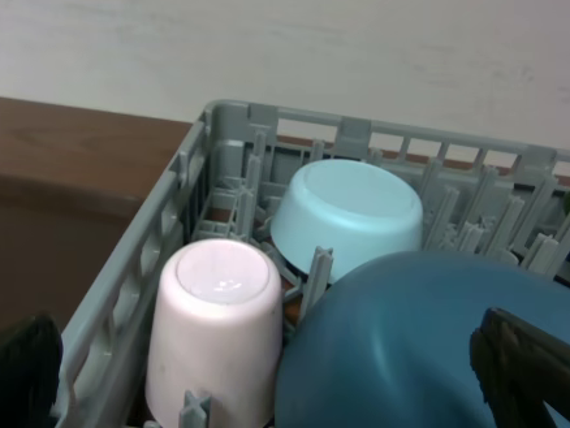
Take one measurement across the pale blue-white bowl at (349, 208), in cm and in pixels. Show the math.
Physical size ≈ 11.0 cm
Edge pixels: (273, 241), (410, 188)
Size in the image = √((410 - 273)² + (241 - 188)²) = 147 px
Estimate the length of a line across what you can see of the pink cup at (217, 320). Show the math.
Physical size ≈ 7.2 cm
Edge pixels: (210, 395), (225, 239)
Size in the image = √((225 - 210)² + (395 - 239)²) = 157 px
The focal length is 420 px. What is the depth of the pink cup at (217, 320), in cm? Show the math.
Distance from the camera = focal length · physical size / size in the image = 420 · 7.2 / 157 = 19.3 cm
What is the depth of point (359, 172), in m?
0.330
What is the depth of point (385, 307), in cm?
18.7
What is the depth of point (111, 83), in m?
0.603
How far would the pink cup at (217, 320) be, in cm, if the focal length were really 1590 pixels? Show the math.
Distance from the camera = focal length · physical size / size in the image = 1590 · 7.2 / 157 = 72.9 cm
